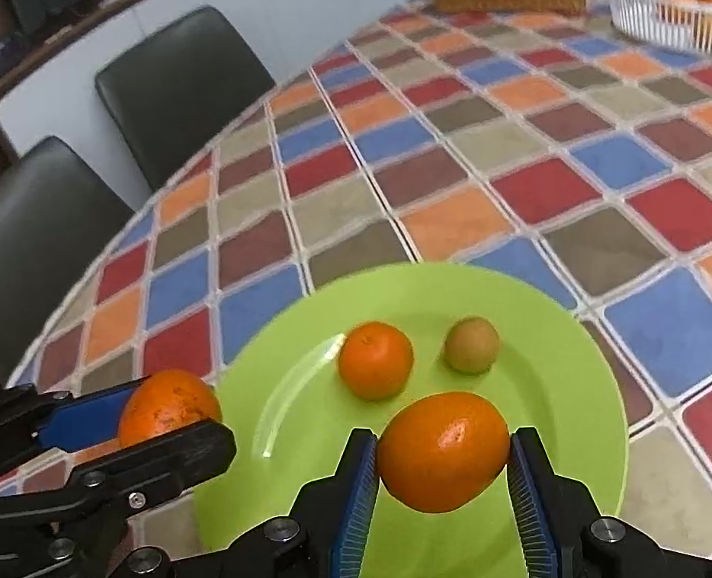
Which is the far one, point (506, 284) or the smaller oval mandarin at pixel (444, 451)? point (506, 284)
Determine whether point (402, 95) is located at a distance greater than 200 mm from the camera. yes
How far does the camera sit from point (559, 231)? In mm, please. 295 mm
